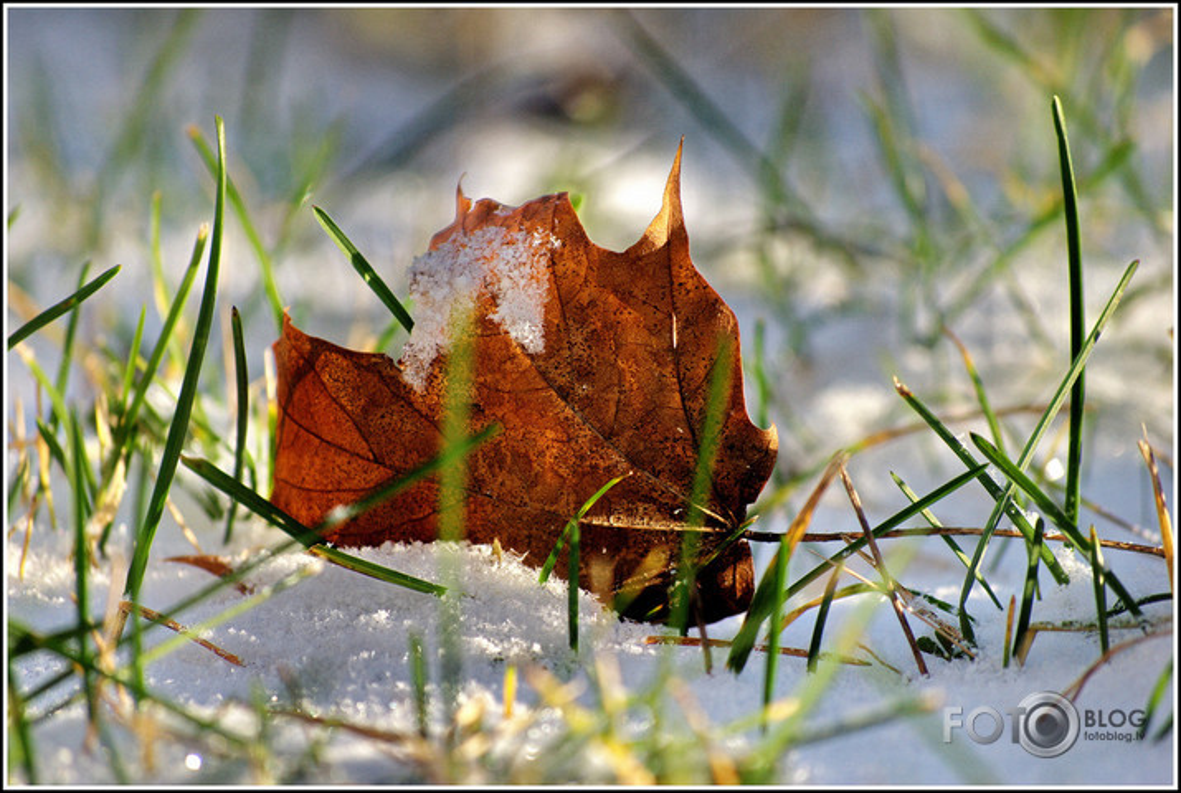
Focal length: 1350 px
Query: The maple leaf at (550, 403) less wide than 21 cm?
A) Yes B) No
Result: A
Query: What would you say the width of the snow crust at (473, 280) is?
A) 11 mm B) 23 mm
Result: B
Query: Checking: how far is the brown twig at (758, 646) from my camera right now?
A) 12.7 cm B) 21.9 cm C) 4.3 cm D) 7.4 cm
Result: B
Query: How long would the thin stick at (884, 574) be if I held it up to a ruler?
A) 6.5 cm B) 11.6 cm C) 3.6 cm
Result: C
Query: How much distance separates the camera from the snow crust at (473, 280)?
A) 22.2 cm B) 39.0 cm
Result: A
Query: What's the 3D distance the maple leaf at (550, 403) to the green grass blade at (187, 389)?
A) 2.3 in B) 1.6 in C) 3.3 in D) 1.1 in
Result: A
